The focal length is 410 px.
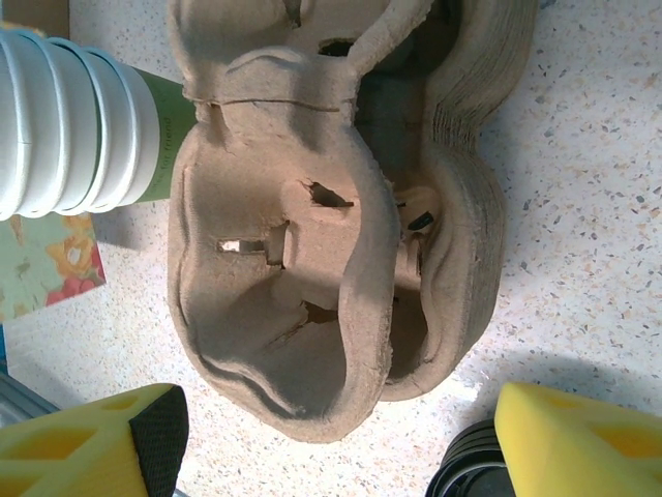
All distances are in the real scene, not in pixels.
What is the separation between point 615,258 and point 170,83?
0.256 m

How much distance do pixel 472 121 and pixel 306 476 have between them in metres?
0.290

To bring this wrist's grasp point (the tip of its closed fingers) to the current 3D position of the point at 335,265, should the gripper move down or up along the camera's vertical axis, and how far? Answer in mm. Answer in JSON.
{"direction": "up", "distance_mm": 29}

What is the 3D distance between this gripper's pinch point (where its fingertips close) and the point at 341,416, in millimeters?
28

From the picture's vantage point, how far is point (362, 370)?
111mm

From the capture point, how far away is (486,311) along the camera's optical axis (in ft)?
0.542

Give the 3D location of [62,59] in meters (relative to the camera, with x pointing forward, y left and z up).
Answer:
(0.175, 0.118, 0.084)

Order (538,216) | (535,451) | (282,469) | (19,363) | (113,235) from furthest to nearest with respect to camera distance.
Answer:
(19,363)
(113,235)
(282,469)
(538,216)
(535,451)

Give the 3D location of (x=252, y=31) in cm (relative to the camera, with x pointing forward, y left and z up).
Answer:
(15.8, 3.1, 8.7)

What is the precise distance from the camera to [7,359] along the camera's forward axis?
2.058 feet

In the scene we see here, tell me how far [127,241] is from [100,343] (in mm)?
144

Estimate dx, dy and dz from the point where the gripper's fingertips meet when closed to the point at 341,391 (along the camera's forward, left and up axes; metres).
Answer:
(0.028, -0.001, -0.007)

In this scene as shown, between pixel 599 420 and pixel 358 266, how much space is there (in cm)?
6.2

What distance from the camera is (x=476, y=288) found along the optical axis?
0.467 ft

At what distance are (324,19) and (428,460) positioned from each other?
25.9 centimetres

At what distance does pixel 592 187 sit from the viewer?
194 mm

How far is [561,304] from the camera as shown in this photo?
0.208m

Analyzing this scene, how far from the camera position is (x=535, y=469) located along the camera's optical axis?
7.6cm

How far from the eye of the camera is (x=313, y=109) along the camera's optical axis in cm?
11.6

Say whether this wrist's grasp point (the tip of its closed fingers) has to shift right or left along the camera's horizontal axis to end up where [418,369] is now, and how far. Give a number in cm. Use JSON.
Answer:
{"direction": "right", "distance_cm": 3.0}

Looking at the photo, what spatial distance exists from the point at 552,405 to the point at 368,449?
0.238 m

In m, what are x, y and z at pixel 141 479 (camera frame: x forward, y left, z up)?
(0.074, 0.035, -0.042)

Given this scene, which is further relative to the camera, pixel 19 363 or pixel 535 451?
pixel 19 363

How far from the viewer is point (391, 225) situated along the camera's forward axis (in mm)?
102

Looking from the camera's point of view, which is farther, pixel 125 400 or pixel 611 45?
pixel 611 45

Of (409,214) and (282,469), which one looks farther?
(282,469)

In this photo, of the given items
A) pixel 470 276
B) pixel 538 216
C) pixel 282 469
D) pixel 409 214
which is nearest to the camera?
pixel 470 276
